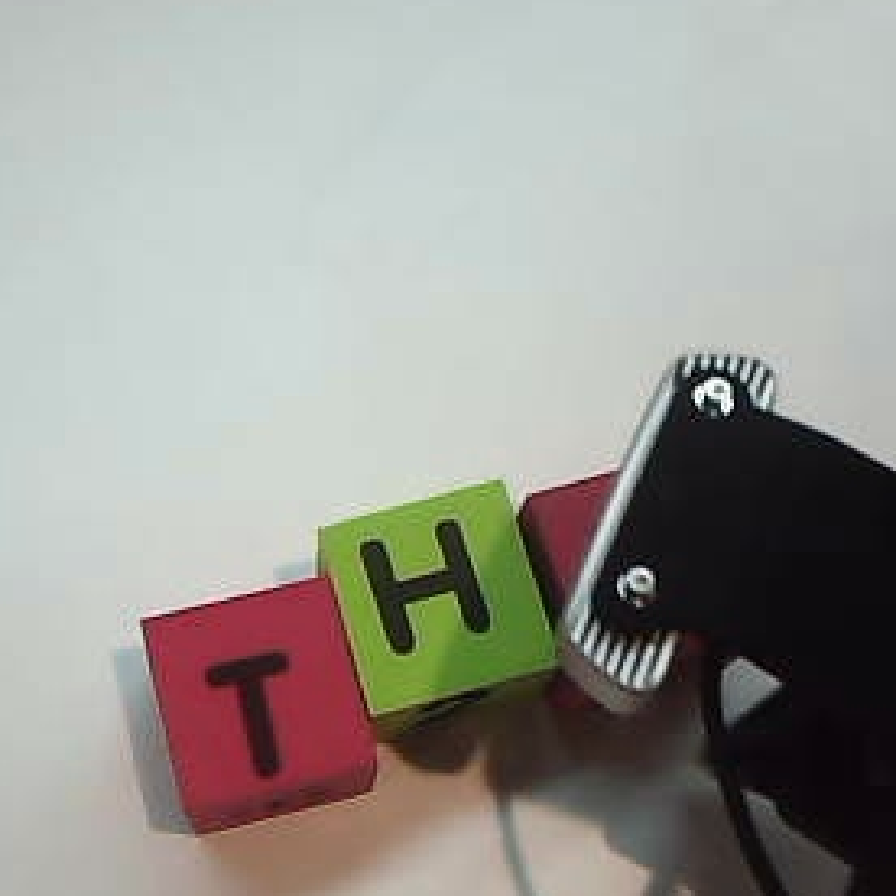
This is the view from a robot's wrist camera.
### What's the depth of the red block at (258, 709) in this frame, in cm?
Approx. 36.6 cm

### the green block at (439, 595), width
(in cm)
Approx. 4.9 cm

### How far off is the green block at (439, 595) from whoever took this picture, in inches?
Approx. 14.7 in

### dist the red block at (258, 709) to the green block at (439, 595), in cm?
Approx. 5.4 cm

